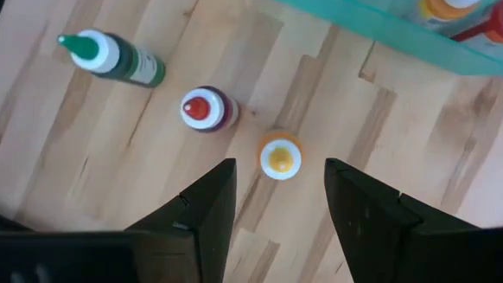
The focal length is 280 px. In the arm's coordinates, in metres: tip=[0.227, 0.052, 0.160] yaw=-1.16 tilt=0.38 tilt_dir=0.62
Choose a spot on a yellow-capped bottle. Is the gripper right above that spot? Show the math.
Yellow-capped bottle: at (279, 157)
Spot straight below the gripper: (285, 157)
Gap right in the picture ~ -0.003 m
Gap up in the picture ~ 0.000 m
Picture right, in the arm's axes = (cos(yaw), sin(yaw)) = (cos(-1.16), sin(-1.16)) = (0.399, -0.917)
Picture up, in the arm's axes = (-sin(yaw), cos(yaw)) = (0.917, 0.399)
Move = gap right * picture right + gap up * picture up = -0.003 * (0.399, -0.917) + 0.000 * (0.917, 0.399) = (-0.001, 0.003) m
Target = tip + move = (0.227, 0.052) + (-0.001, 0.003) = (0.226, 0.055) m
Length of the move = sqrt((-0.001)**2 + 0.003**2) = 0.003 m
Lined up (within 0.02 m)? 0.003 < 0.02, so yes
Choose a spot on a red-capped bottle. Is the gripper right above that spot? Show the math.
Red-capped bottle: at (206, 109)
Spot straight below the gripper: (285, 157)
Gap right in the picture ~ -0.050 m
Gap up in the picture ~ 0.030 m
Picture right, in the arm's axes = (cos(yaw), sin(yaw)) = (cos(-1.16), sin(-1.16)) = (0.399, -0.917)
Picture up, in the arm's axes = (-sin(yaw), cos(yaw)) = (0.917, 0.399)
Move = gap right * picture right + gap up * picture up = -0.050 * (0.399, -0.917) + 0.030 * (0.917, 0.399) = (0.008, 0.058) m
Target = tip + move = (0.227, 0.052) + (0.008, 0.058) = (0.235, 0.110) m
Length of the move = sqrt(0.008**2 + 0.058**2) = 0.059 m
Lined up (within 0.02 m)? 0.059 >= 0.02, so no
